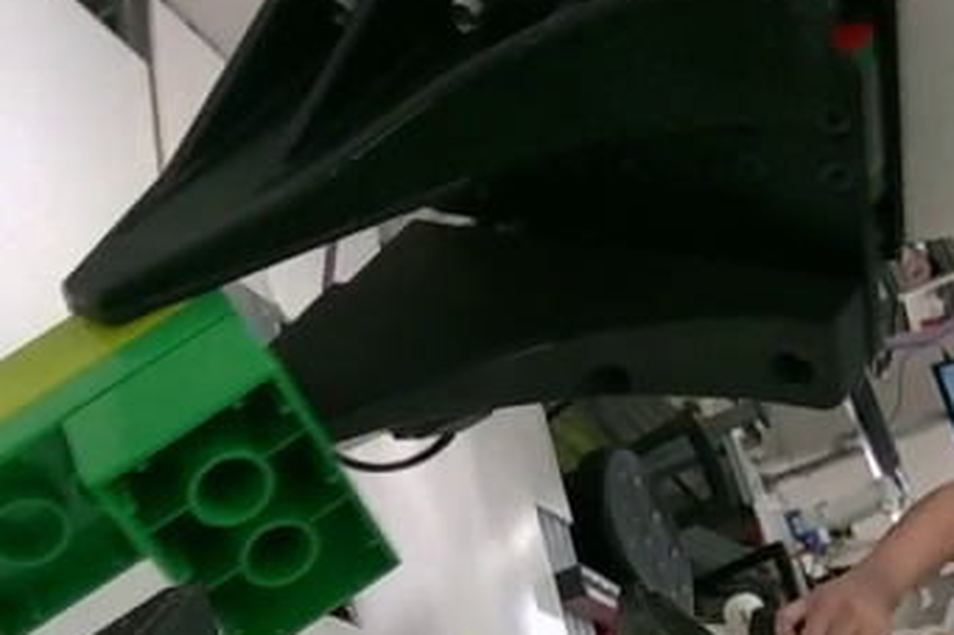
the green lego @ (x=116, y=446) forward distance from tips along the gripper's pointing direction	1 in
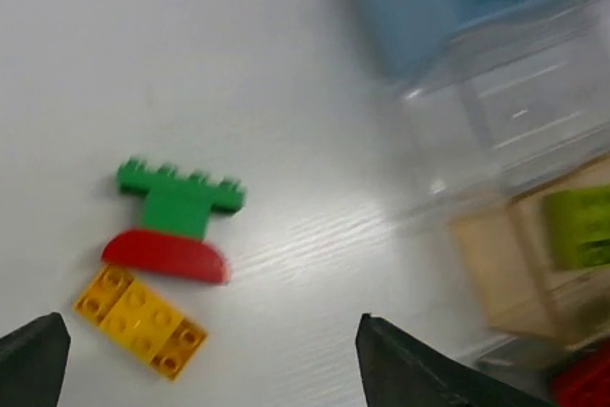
the green brick @ (x=585, y=219) forward distance from tips along the gripper's pointing direction	5 in
